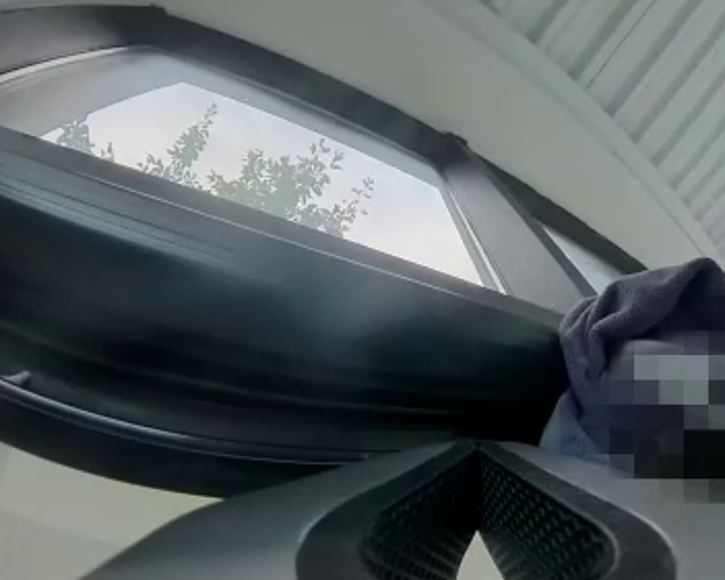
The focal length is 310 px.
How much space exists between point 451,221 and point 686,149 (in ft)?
4.728

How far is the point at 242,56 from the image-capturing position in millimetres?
742

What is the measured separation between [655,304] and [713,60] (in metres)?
1.753

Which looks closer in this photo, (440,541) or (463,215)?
(440,541)

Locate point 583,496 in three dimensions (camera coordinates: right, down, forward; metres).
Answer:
(0.050, 0.052, 0.054)

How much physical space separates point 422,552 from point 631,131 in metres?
1.564

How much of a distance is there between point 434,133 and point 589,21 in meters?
0.739

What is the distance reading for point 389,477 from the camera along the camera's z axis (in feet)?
0.261

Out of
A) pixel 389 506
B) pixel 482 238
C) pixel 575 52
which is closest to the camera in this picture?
pixel 389 506

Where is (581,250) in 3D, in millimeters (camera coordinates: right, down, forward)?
(808, -159, 970)

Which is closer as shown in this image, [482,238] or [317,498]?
[317,498]

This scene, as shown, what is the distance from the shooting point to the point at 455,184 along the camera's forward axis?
0.704 m

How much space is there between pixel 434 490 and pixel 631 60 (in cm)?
150.0

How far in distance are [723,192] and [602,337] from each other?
2193mm

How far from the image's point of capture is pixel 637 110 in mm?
847

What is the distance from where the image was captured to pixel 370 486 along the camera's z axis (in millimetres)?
76

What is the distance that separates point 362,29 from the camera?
704 millimetres

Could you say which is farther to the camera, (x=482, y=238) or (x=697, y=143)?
(x=697, y=143)

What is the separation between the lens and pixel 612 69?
77.4 centimetres

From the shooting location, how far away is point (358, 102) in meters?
0.812

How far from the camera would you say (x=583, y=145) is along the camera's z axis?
84.1cm

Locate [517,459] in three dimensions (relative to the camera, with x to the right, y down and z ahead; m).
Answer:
(0.044, 0.053, 0.079)

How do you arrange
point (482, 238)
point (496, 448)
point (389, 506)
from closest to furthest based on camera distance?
point (389, 506)
point (496, 448)
point (482, 238)
